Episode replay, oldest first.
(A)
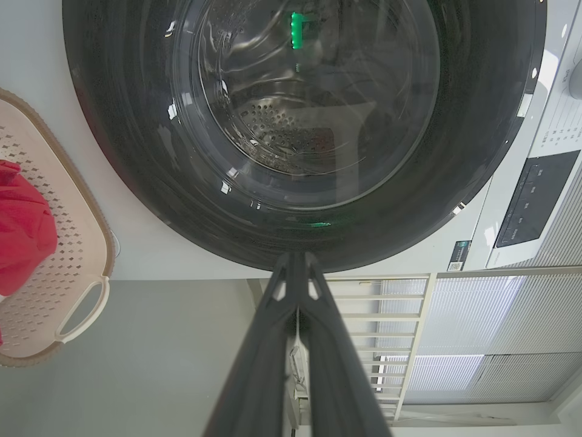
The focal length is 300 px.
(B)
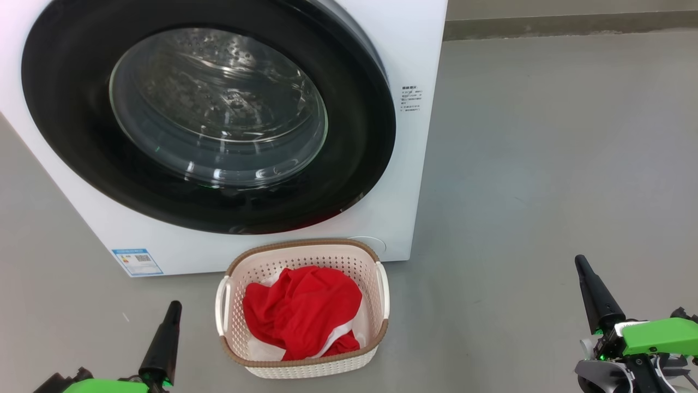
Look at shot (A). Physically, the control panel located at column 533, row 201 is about 15.1 centimetres in length.
